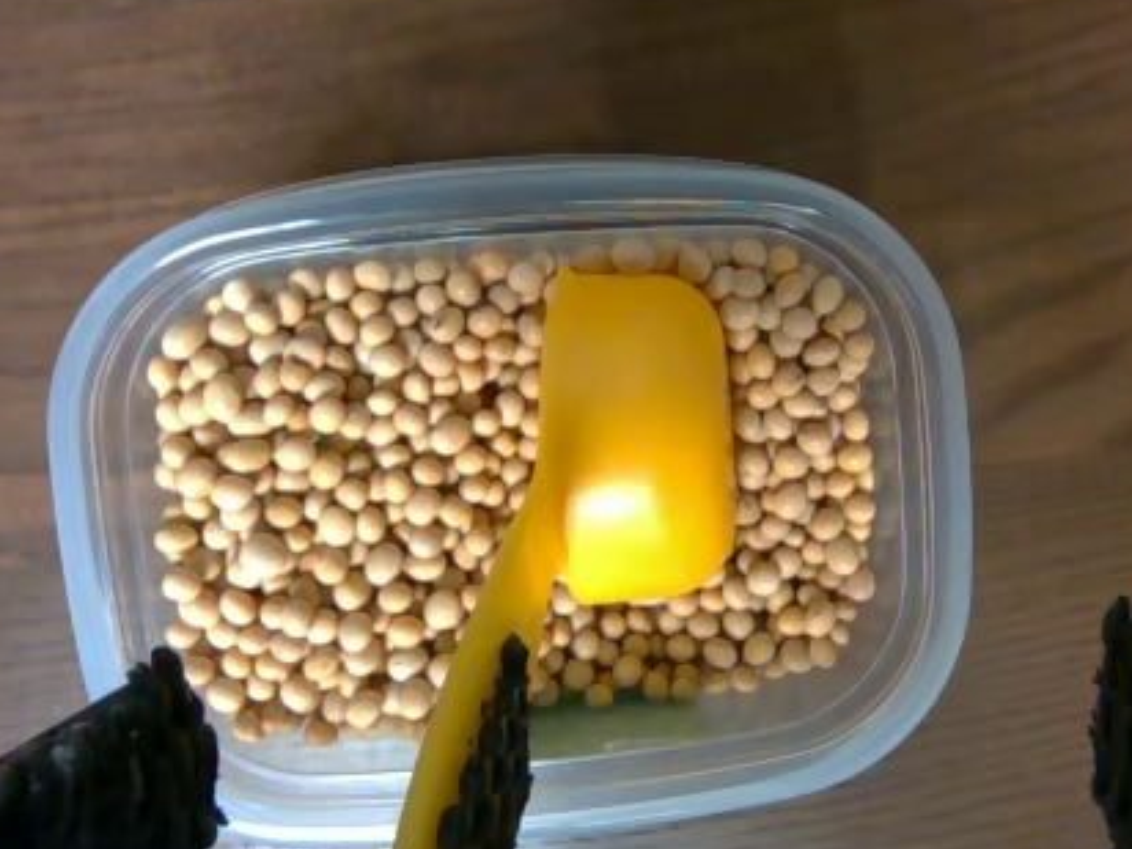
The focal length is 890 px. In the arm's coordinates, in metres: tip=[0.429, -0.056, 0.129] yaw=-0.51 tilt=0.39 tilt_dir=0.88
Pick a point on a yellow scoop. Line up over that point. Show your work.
Yellow scoop: at (625, 515)
Where the gripper would land: (601, 585)
Error right in the image ≈ 0.003 m
Error up in the image ≈ 0.012 m
Image right, in the arm's axes = (cos(yaw), sin(yaw)) = (cos(-0.51), sin(-0.51)) = (0.873, -0.488)
Image up, in the arm's axes = (-sin(yaw), cos(yaw)) = (0.488, 0.873)
Move = error right × image right + error up × image up = 0.003 × (0.873, -0.488) + 0.012 × (0.488, 0.873) = (0.008, 0.009) m
New position = tip + move = (0.429, -0.056) + (0.008, 0.009) = (0.437, -0.047) m
Length of the move = √(0.008² + 0.009²) = 0.012 m
Lined up to begin with (within 0.02 m)? 0.012 < 0.02, so yes
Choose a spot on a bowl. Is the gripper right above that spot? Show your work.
Bowl: at (644, 765)
Where the gripper would land: (601, 585)
Error right in the image ≈ 0.008 m
Error up in the image ≈ -0.038 m
Image right, in the arm's axes = (cos(yaw), sin(yaw)) = (cos(-0.51), sin(-0.51)) = (0.873, -0.488)
Image up, in the arm's axes = (-sin(yaw), cos(yaw)) = (0.488, 0.873)
Move = error right × image right + error up × image up = 0.008 × (0.873, -0.488) + (-0.038) × (0.488, 0.873) = (-0.012, -0.037) m
New position = tip + move = (0.429, -0.056) + (-0.012, -0.037) = (0.417, -0.093) m
Length of the move = √((-0.012)² + (-0.037)²) = 0.039 m
Lined up (within 0.02 m)? 0.039 ≥ 0.02, so no
